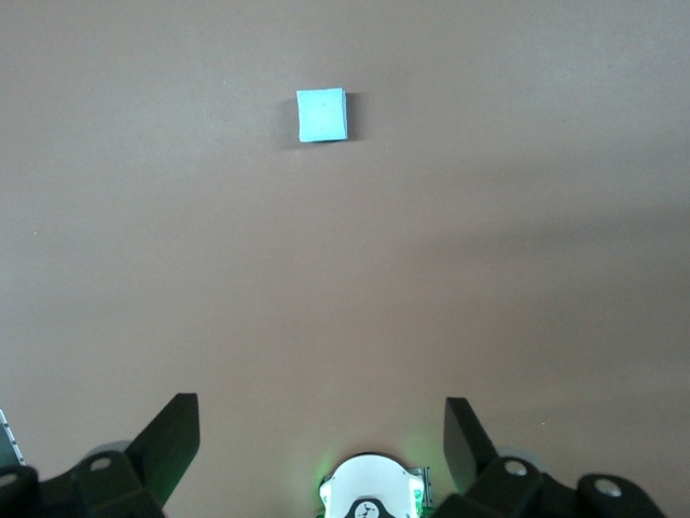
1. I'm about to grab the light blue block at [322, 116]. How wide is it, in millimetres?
63 millimetres
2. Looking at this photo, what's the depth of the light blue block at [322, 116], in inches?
21 inches
